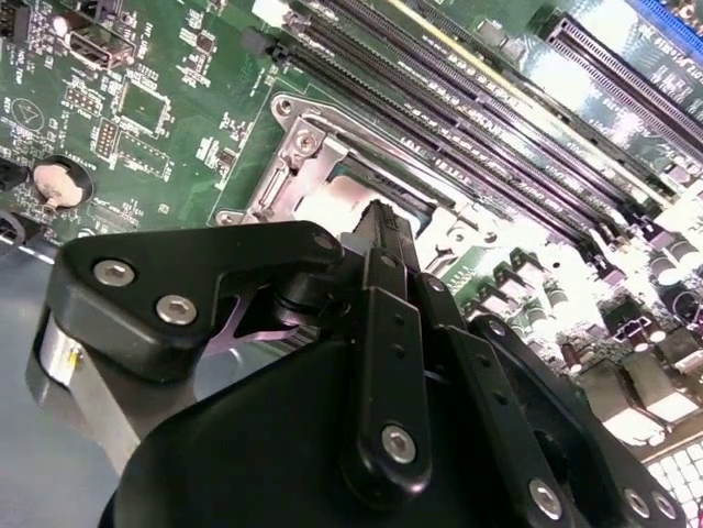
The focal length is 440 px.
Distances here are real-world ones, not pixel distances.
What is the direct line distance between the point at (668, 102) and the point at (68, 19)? 191 mm
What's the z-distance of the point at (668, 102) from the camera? 132 mm
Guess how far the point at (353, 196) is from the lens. 166 mm
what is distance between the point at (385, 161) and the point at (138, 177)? 103 mm
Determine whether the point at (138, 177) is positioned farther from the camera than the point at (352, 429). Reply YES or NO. YES
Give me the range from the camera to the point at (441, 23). 135 mm
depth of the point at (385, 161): 161 mm
